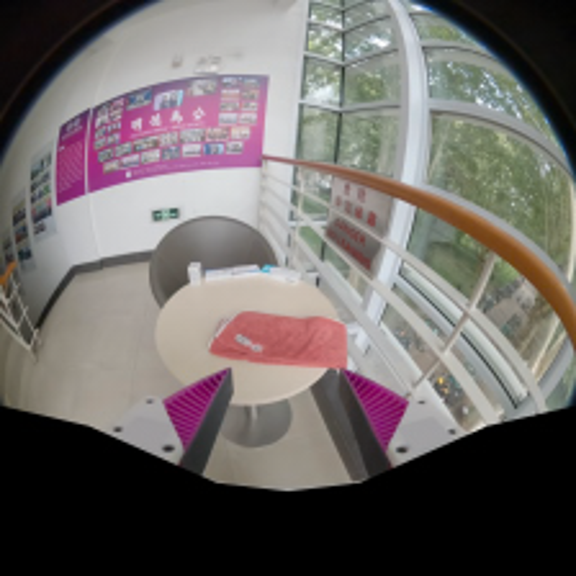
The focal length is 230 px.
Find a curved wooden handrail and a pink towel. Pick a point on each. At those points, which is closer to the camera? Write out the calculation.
Curved wooden handrail: at (443, 207), depth ≈ 40.9 cm
Pink towel: at (284, 338), depth ≈ 61.7 cm
Comparison: 40.9 < 61.7
Answer: curved wooden handrail
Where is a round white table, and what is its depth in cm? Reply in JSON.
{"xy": [207, 343], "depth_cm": 59.6}
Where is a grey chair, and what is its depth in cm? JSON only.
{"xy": [207, 253], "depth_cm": 140.6}
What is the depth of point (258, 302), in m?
0.769
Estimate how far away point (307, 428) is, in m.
1.119
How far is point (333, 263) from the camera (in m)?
3.123
